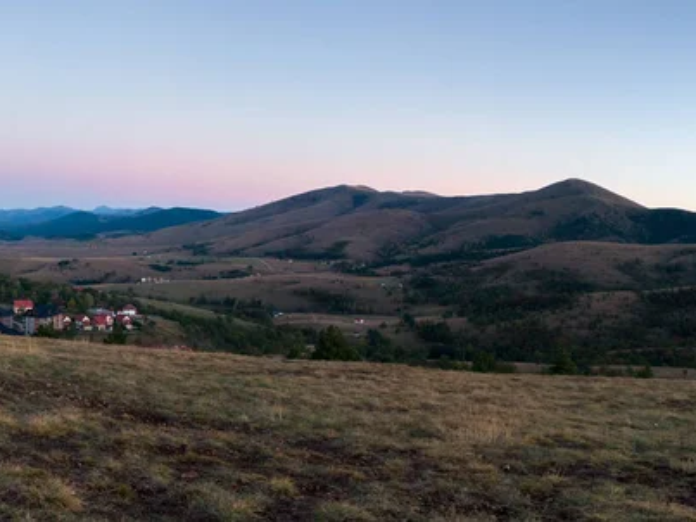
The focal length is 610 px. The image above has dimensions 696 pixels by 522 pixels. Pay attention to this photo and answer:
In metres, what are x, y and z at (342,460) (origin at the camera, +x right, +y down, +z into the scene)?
(-0.11, 3.82, 11.63)

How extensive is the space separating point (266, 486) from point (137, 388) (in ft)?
26.1

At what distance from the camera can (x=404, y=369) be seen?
27.7 meters

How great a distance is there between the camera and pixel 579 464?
1257cm

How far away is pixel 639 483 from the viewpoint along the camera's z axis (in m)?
11.4

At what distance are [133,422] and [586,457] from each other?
9.46 metres

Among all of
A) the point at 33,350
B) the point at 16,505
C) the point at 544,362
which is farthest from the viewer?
the point at 544,362

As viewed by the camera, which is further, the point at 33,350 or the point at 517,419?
the point at 33,350

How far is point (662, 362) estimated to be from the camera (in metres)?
74.4

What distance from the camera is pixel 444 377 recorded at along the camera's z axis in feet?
83.6

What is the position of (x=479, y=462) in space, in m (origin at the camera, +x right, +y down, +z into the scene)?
(2.54, 3.92, 12.01)

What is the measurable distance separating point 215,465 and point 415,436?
5383 millimetres

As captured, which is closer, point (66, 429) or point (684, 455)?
point (66, 429)

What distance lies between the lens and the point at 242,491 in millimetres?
9098

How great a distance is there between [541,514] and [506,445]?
441cm

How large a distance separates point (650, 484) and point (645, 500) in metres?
1.50

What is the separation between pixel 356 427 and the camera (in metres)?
14.3

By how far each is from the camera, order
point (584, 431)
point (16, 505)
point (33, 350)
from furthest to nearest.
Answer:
point (33, 350), point (584, 431), point (16, 505)

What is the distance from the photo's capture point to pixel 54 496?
24.8 ft

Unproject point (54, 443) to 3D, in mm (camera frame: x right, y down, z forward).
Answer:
(-5045, 3134, 10093)

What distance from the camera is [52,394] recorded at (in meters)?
13.7

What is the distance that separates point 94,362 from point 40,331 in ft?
73.7

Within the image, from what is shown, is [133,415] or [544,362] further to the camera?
[544,362]
